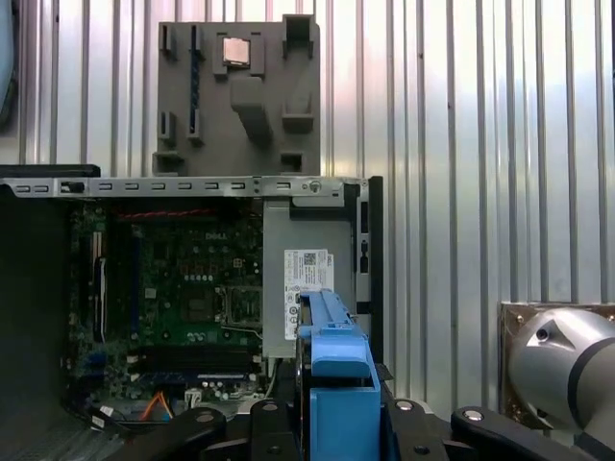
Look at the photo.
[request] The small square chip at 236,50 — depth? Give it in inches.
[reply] Approx. 18.9 in.
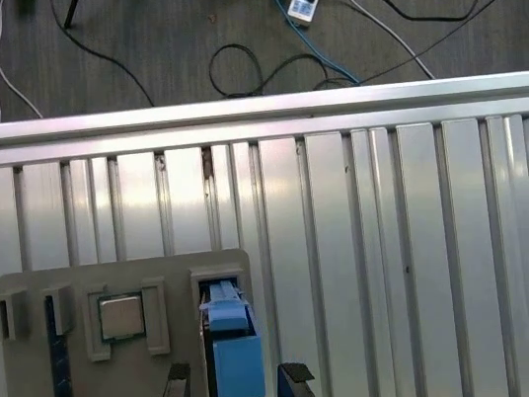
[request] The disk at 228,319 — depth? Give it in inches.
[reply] Approx. 6.5 in.
